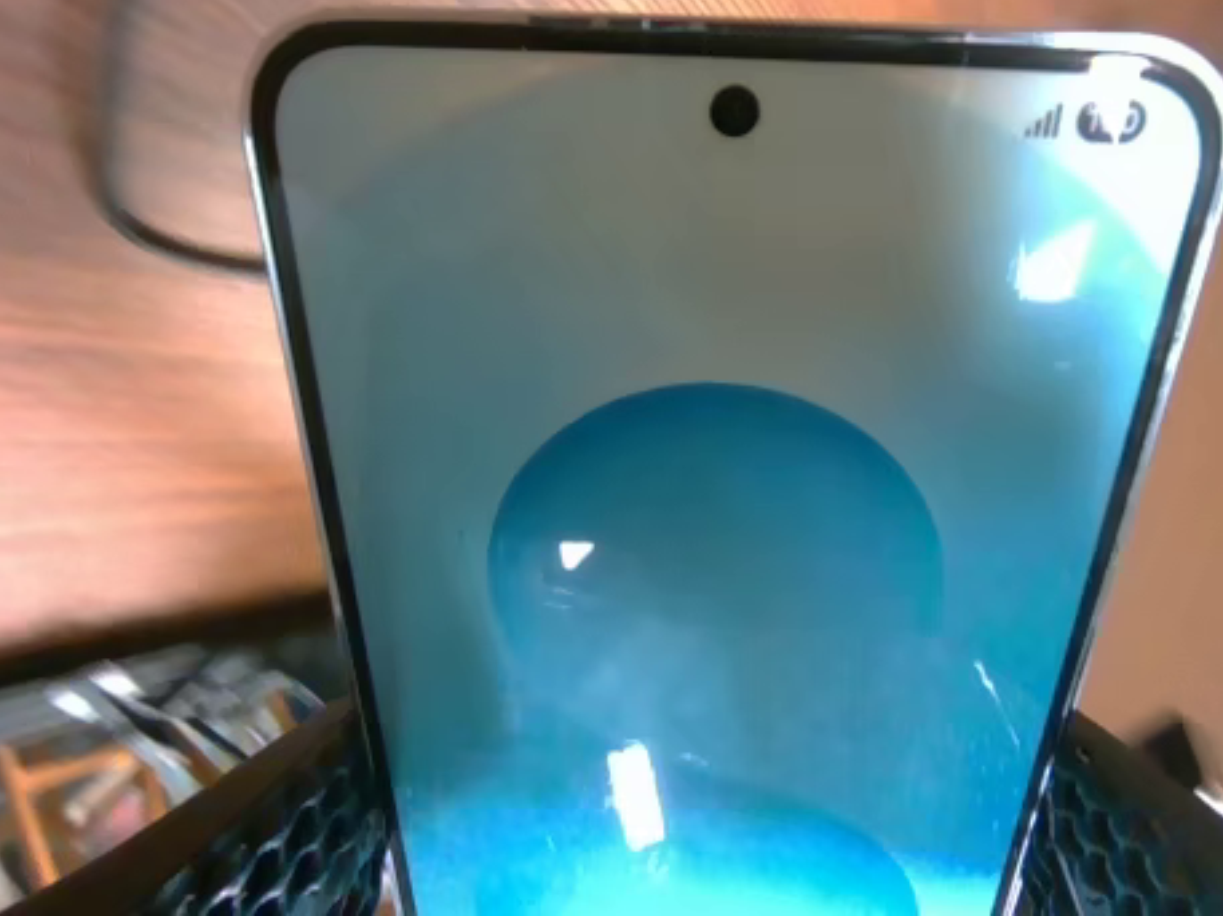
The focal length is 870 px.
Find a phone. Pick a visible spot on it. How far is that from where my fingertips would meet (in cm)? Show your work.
Where the fingertips would meet: at (704, 744), depth ~ 9.5 cm
Phone: at (731, 285), depth ~ 6.4 cm
Forward = object depth - fingertip depth = 6.4 - 9.5 = -3.1 cm
Right of the fingertips ~ 0.2 cm
Down from the fingertips ~ -4.5 cm
Distance = sqrt(forward**2 + right**2 + down**2) = sqrt((-3.1)**2 + 0.2**2 + (-4.5)**2) = 5.5 cm
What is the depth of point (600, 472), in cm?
7.1
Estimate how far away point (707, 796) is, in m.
0.087
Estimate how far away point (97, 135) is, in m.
0.184
